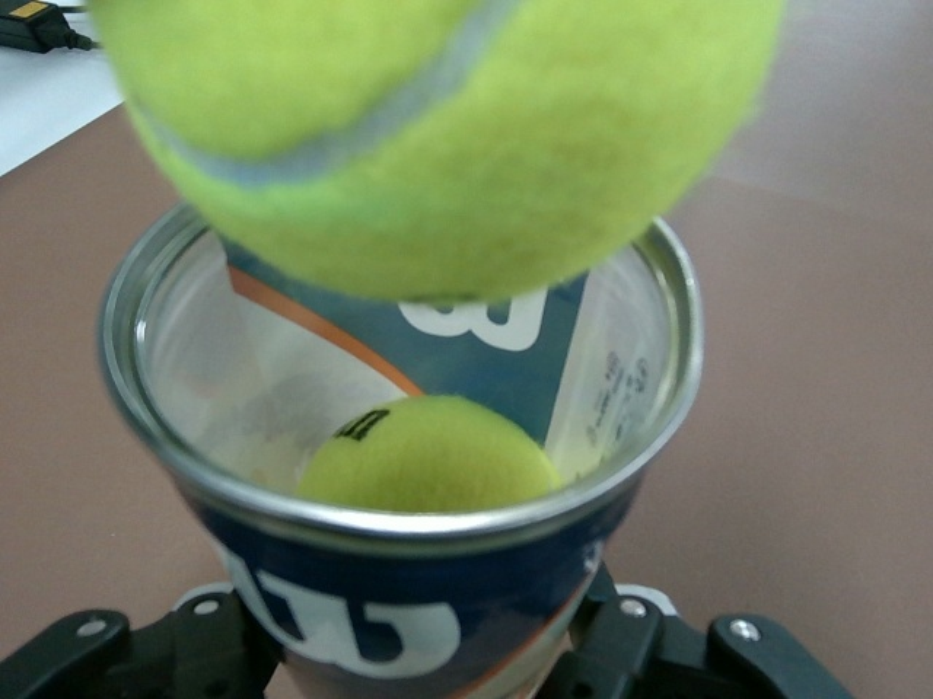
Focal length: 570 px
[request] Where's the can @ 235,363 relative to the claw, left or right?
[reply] Going by the photo, left.
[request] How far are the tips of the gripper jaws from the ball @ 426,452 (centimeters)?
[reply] 4.4 centimetres away.
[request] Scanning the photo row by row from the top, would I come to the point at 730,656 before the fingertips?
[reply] No.
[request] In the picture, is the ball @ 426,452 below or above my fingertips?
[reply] In the picture, the ball @ 426,452 is above the fingertips.
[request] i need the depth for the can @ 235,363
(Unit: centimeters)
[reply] The camera is 12.5 centimetres from the can @ 235,363.
